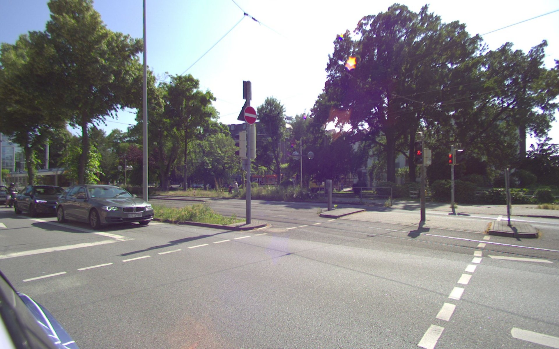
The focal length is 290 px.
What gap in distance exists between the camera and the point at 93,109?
19.0m

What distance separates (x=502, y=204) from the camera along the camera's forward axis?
15.9 metres

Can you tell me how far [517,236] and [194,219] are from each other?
385 inches

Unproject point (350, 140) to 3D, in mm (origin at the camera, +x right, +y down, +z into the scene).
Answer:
(9503, -4139, 36817)

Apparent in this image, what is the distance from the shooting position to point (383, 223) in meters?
10.0

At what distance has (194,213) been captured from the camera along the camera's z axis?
11041 millimetres

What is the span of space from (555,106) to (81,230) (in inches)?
1651

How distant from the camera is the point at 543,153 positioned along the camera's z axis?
27.7 metres

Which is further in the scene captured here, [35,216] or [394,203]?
[394,203]

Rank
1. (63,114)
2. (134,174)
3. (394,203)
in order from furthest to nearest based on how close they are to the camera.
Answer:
(134,174)
(63,114)
(394,203)

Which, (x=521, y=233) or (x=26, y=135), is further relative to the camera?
(x=26, y=135)

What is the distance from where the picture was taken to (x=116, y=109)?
67.4 ft

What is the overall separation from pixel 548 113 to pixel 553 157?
681 cm

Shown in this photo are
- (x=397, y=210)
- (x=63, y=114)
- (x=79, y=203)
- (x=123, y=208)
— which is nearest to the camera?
(x=123, y=208)

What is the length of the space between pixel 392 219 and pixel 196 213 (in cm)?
734

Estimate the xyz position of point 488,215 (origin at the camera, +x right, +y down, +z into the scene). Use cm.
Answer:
(907, 173, 1238)

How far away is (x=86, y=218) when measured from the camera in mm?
9845

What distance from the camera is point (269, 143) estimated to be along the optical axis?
58605 millimetres

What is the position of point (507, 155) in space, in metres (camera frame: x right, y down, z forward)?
(25.99, -1.96, 32.49)

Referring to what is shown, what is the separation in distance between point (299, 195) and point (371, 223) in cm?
1210

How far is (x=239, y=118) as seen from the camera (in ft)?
31.5

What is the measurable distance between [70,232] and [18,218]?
655 centimetres

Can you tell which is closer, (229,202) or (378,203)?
(378,203)
